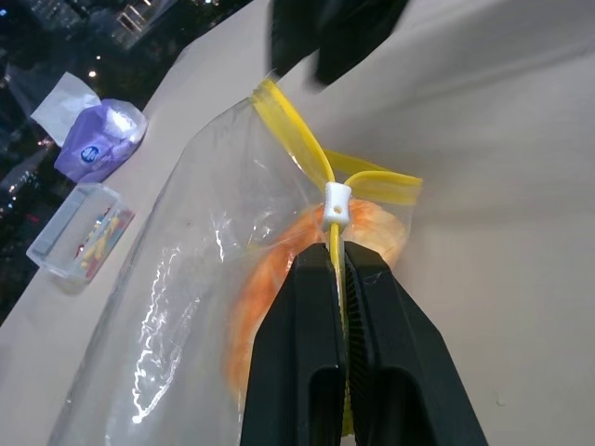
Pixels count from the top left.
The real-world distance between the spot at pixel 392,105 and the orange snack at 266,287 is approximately 0.14 meters.
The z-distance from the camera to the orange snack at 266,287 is 0.16 meters.
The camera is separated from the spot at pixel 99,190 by 0.41 meters.
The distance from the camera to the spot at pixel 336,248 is 0.09 meters.
